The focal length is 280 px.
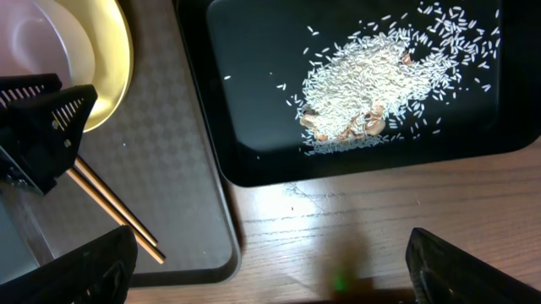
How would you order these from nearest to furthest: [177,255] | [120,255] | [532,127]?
[120,255] → [532,127] → [177,255]

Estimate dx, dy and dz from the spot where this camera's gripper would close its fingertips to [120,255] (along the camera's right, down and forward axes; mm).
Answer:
(-48, -1, -6)

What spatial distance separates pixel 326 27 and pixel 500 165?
21.5cm

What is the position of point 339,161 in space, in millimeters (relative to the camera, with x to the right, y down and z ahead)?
(72, 11, 277)

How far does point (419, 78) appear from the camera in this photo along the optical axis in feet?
0.81

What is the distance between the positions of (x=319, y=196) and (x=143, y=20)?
0.26 m

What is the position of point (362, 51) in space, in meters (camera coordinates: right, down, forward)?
(0.085, -0.090, 0.246)

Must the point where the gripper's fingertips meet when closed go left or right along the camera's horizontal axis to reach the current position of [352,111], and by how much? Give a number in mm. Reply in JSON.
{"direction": "right", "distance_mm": 81}

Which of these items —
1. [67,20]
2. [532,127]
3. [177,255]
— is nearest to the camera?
[532,127]

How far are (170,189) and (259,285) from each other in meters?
0.17

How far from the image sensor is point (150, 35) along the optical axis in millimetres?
272

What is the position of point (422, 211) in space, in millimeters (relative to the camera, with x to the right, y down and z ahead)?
(166, 65, 292)

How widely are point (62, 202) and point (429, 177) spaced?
0.44 meters

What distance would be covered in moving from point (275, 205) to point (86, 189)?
236 millimetres

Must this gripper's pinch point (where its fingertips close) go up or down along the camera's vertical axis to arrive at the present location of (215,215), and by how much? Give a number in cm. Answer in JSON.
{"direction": "down", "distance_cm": 4.3}

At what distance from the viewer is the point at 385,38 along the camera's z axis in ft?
0.79

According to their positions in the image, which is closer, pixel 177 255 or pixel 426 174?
pixel 426 174

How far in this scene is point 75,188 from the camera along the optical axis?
13.60 inches

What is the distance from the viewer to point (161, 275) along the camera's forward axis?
0.37m

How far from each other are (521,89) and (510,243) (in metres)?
0.17

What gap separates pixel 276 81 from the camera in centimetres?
26.7

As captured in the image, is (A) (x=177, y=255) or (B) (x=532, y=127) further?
(A) (x=177, y=255)

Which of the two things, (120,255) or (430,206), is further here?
(430,206)

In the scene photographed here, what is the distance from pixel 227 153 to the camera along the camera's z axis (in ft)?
0.93

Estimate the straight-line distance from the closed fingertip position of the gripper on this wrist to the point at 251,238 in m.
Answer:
0.25

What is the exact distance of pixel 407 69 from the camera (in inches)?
9.67

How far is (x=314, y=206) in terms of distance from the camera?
0.31 metres
